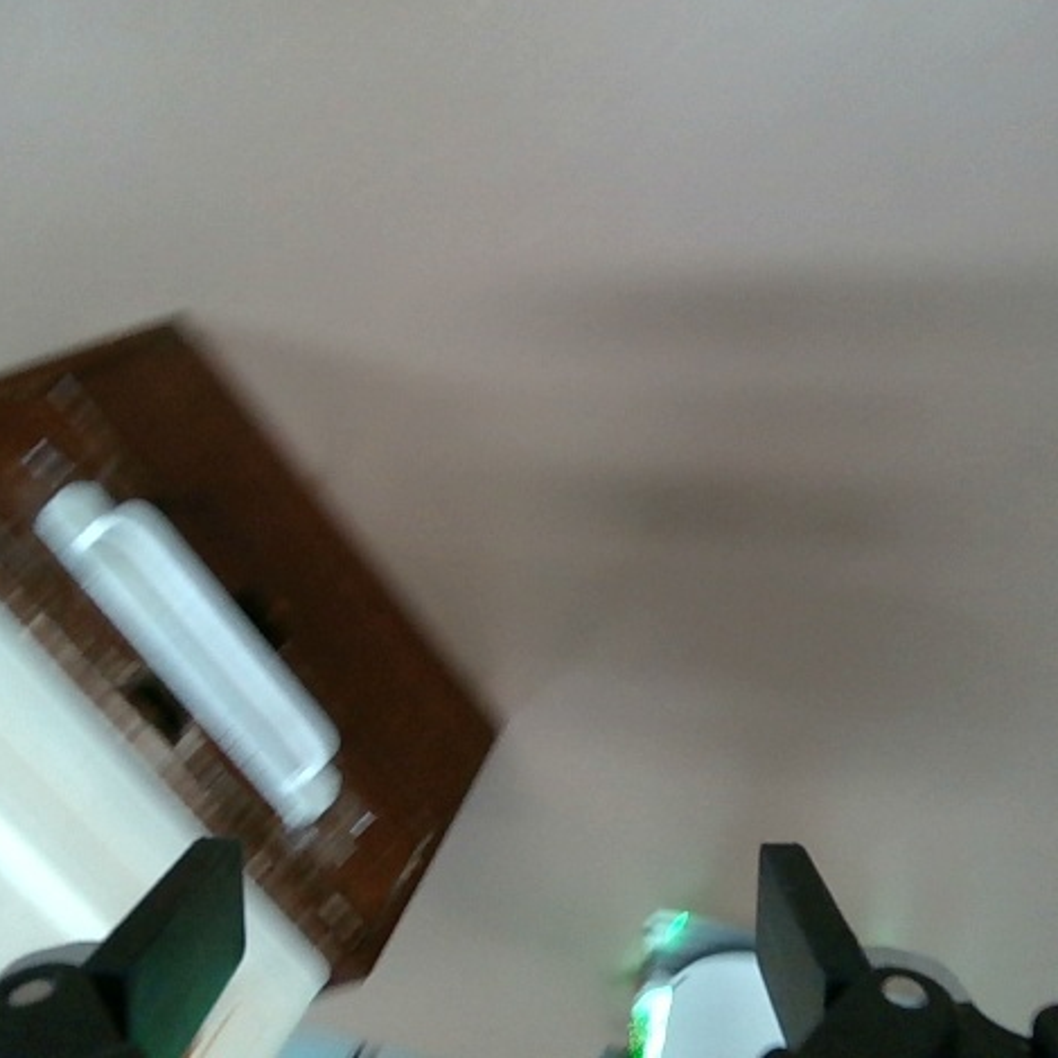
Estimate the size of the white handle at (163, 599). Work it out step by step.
Actual span: about 21.1 cm
Edges: (67, 488), (334, 797)
Span in pixels = sqrt((334 - 67)^2 + (797 - 488)^2) = 408 px
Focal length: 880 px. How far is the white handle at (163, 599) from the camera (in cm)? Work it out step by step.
Distance = focal length * actual span / span in pixels = 880 * 21.1 / 408 = 45.5 cm
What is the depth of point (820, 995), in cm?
11.2
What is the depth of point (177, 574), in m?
0.444
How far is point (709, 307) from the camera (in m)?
0.458
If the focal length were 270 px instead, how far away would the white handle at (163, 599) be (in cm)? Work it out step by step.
Distance = focal length * actual span / span in pixels = 270 * 21.1 / 408 = 14.0 cm
